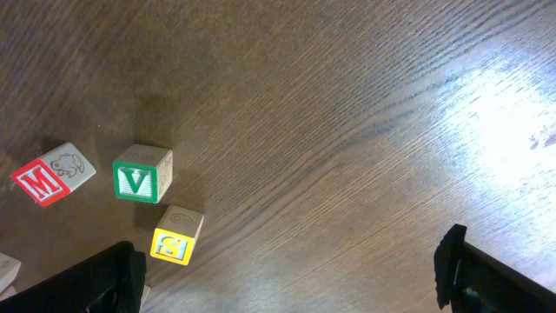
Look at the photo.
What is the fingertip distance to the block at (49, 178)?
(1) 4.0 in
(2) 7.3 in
(2) 7.3 in
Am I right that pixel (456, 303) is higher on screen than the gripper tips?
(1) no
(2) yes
(1) no
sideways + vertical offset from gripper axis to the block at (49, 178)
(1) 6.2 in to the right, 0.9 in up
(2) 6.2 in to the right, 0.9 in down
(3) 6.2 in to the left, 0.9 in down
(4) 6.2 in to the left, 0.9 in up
(3) 6.2 in to the left, 0.9 in down
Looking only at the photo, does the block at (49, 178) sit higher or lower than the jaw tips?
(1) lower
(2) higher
(2) higher
